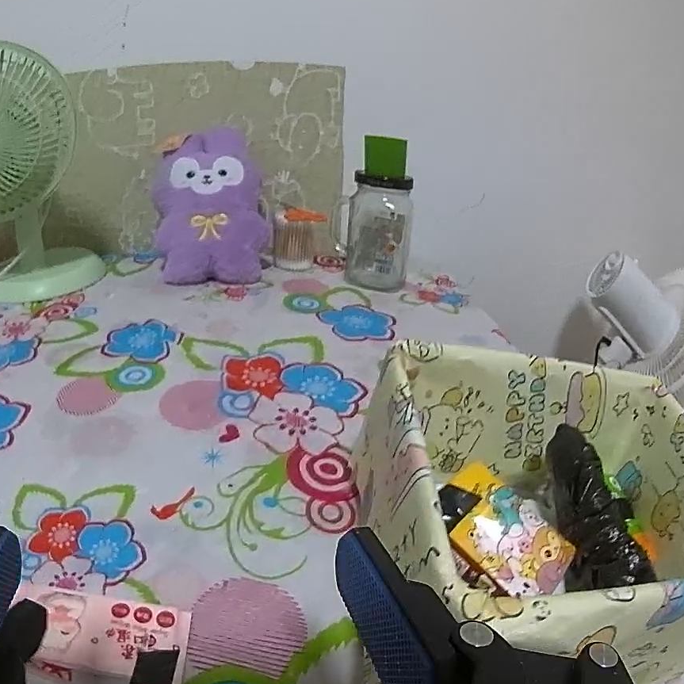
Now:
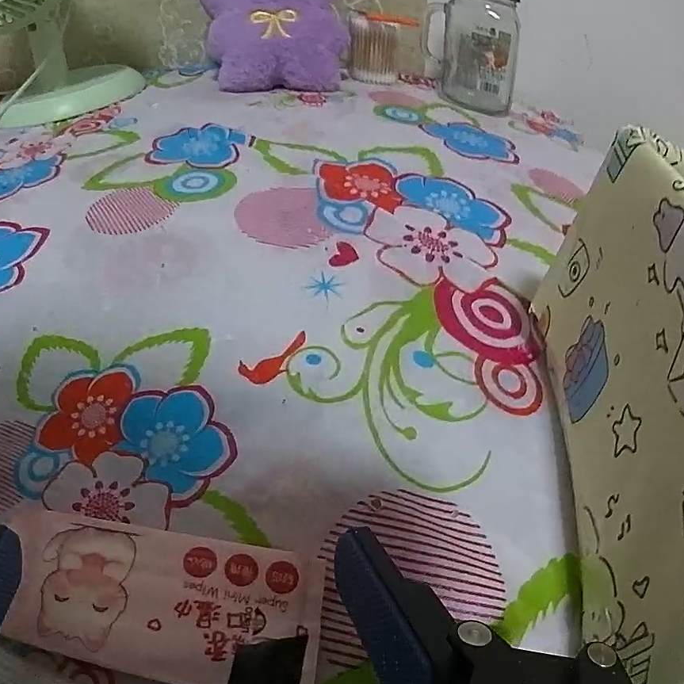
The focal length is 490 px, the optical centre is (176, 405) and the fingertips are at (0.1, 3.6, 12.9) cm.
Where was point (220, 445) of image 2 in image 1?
[136, 553]
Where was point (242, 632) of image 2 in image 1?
[142, 645]
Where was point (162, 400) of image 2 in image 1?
[104, 527]
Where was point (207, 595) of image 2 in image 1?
[123, 626]
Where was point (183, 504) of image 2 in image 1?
[113, 584]
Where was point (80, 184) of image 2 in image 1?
[52, 368]
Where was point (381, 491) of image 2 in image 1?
[230, 578]
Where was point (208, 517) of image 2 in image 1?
[127, 590]
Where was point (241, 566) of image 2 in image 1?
[143, 613]
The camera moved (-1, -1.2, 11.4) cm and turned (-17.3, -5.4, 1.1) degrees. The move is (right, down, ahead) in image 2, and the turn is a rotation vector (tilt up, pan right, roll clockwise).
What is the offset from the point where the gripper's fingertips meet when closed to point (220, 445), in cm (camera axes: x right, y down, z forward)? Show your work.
Match in image 1: (136, 553)
Lens distortion: too large to triangulate
Estimated depth ≈ 15.5 cm
Right of the camera = (x - centre x) · depth / focal length = (220 - 176) · 15.5 / 490 = 1.4 cm
Down from the camera = (y - centre y) · depth / focal length = (445 - 405) · 15.5 / 490 = 1.3 cm
From the fingertips = (right, down, depth) - fingertips = (1.4, 1.3, 15.5) - (0.1, 3.6, 12.9) = (1.3, -2.3, 2.6) cm
Would the fingertips close on that exact spot? no
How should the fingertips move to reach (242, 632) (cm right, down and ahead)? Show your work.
Match in image 1: (142, 645)
Lens distortion: too large to triangulate
Estimated depth ≈ 11.0 cm
Right of the camera ≈ 1.6 cm
Down from the camera ≈ 5.6 cm
From the fingertips = (right, down, depth) - fingertips = (1.6, 5.6, 11.0) - (0.1, 3.6, 12.9) = (1.5, 2.0, -1.9) cm
Would the fingertips close on that exact spot? maybe
